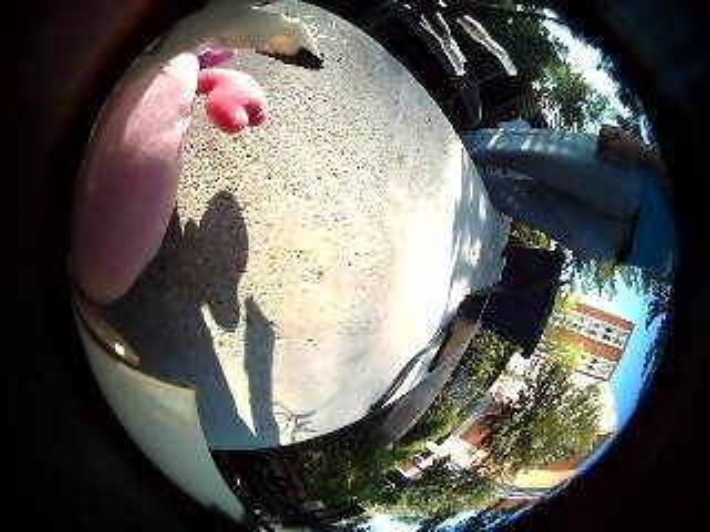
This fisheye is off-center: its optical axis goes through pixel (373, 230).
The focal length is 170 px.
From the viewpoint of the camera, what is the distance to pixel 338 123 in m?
0.11

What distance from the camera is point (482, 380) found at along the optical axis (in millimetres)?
3011

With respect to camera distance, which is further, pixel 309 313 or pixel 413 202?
pixel 413 202

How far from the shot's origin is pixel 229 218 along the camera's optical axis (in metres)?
0.08

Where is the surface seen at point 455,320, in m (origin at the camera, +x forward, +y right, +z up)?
(0.356, 0.207, -0.182)

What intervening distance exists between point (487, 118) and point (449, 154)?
985 mm

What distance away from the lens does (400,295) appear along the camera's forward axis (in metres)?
0.20

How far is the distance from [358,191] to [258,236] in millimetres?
83

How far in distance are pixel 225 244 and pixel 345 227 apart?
0.285 ft

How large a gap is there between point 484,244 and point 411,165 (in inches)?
15.58

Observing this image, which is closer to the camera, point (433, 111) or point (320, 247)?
point (320, 247)

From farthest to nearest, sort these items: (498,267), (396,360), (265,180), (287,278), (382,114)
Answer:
1. (498,267)
2. (396,360)
3. (382,114)
4. (287,278)
5. (265,180)

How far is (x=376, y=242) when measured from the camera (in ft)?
0.52

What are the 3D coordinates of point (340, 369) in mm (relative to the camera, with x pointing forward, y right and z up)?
(165, -34, -144)

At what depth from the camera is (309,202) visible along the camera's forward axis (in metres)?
0.11

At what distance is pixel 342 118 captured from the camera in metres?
0.11

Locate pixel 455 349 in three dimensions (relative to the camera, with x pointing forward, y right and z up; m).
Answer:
(0.477, 0.295, -0.358)

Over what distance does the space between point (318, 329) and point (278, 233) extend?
0.295 feet

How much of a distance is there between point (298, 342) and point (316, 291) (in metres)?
0.05

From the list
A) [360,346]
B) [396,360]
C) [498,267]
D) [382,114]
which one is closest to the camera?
[382,114]

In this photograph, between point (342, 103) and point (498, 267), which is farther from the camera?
point (498, 267)

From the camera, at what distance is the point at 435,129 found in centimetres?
19.0

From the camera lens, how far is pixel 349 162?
124mm
